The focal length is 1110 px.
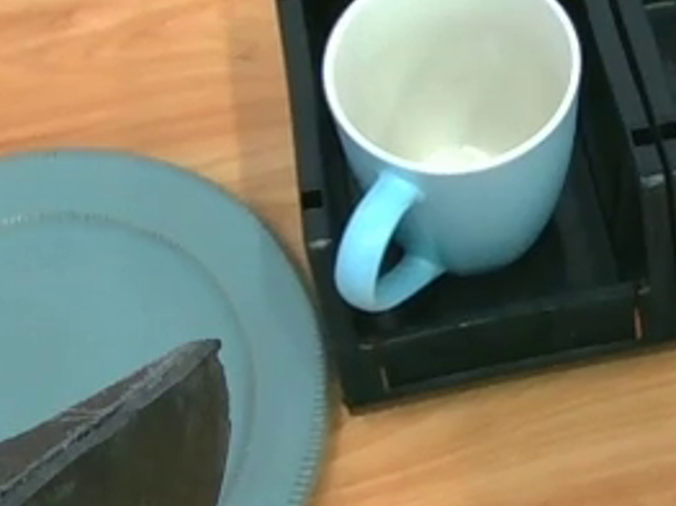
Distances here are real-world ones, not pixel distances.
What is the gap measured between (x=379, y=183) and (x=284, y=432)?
0.346 ft

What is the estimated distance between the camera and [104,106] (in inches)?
19.85

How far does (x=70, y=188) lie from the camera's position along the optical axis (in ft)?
1.532

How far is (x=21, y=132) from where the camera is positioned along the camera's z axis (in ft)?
1.656

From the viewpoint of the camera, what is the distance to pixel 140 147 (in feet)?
1.613

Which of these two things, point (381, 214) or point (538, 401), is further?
point (538, 401)

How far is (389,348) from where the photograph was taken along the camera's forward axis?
0.382 metres

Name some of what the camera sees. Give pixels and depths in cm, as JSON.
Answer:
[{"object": "light blue mug", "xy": [448, 106], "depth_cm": 42.4}, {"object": "black organizer", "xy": [469, 340], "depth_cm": 38.2}]

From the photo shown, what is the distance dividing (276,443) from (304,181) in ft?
0.309

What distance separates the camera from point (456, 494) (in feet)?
1.312

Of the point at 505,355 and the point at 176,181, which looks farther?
the point at 176,181

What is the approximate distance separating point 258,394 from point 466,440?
0.253 feet

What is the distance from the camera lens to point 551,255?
1.412ft

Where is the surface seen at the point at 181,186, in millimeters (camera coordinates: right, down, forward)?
(-59, -26, 456)

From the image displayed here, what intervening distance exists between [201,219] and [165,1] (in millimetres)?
131

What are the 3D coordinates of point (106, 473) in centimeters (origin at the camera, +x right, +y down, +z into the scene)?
(-2.1, 2.1, 11.3)

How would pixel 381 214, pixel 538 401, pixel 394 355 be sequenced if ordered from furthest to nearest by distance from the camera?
pixel 538 401
pixel 394 355
pixel 381 214

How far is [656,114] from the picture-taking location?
1.200 ft
